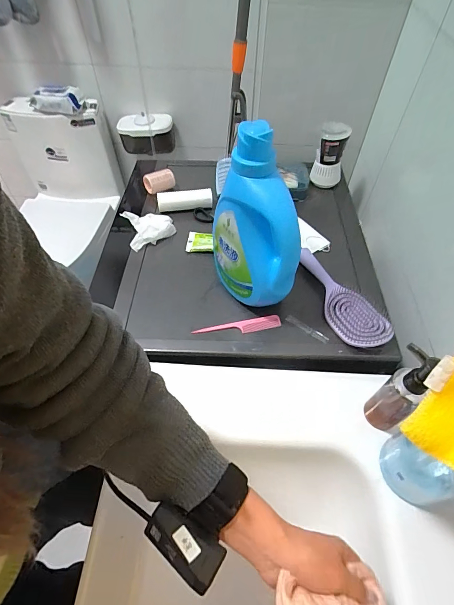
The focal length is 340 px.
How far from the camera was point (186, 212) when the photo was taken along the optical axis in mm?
766

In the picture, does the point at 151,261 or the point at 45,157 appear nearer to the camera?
the point at 151,261

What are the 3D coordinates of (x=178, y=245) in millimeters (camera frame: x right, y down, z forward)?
(-103, -120, 717)

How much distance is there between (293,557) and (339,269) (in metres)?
0.692

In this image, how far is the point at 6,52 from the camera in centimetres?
112.7

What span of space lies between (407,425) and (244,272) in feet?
1.041

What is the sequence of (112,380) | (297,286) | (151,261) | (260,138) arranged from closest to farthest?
(112,380), (260,138), (297,286), (151,261)

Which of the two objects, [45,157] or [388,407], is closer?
[388,407]

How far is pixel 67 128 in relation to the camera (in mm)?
1215

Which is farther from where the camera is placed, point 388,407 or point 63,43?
point 63,43

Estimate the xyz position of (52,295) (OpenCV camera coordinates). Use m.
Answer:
(-0.118, -0.005, 0.228)

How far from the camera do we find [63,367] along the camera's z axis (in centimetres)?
24.0

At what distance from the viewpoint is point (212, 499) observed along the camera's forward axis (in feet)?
0.989

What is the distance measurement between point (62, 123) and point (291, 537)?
1.398 metres

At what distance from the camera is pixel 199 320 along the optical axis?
0.590 meters

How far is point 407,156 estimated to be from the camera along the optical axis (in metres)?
0.791

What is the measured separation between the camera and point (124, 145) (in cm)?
132.4

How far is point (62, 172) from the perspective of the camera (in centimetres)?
133.4

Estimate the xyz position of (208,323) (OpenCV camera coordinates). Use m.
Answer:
(-0.033, 0.036, 0.582)

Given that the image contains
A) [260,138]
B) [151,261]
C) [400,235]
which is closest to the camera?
[260,138]

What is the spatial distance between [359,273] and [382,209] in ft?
0.570

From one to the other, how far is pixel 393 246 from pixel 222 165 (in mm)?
489

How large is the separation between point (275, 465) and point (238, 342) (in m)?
0.191
